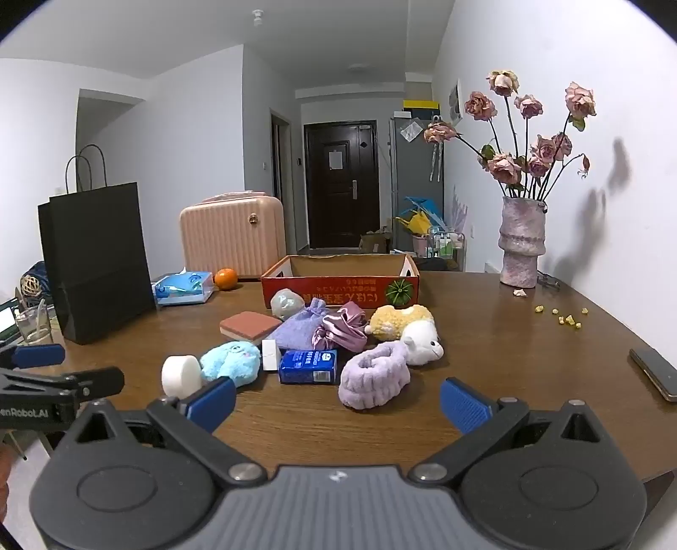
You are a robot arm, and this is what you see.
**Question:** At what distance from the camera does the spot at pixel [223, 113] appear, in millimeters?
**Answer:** Maybe 2575 mm.

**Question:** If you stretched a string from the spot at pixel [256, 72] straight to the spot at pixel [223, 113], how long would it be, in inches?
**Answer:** I'd say 27.8 in.

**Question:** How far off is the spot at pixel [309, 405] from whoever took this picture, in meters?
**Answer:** 0.361 m, roughly.

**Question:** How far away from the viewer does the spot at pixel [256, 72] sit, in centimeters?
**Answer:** About 268.5 cm from the camera.

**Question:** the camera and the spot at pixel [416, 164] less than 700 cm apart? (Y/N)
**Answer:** Y

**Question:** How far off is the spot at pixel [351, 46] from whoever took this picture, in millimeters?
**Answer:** About 2613 mm.

